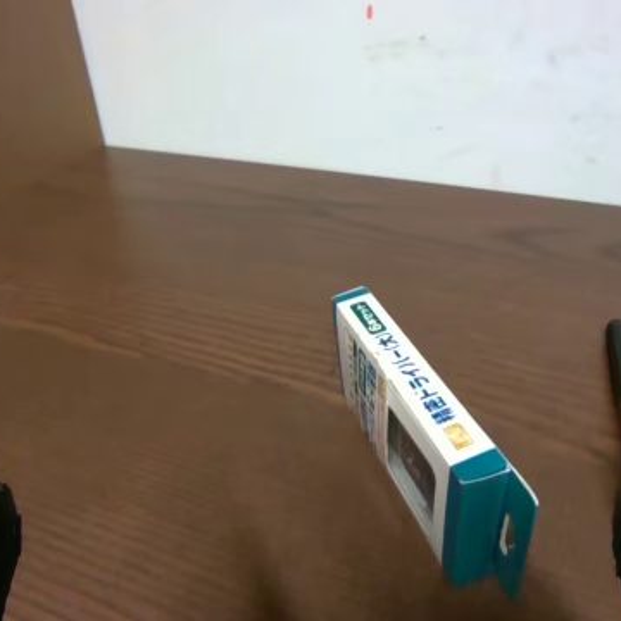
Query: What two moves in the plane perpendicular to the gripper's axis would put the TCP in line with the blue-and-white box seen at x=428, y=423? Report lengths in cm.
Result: Right: 3.8 centimeters, down: 6.8 centimeters.
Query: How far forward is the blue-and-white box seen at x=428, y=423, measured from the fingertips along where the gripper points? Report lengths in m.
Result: Approx. 0.113 meters.
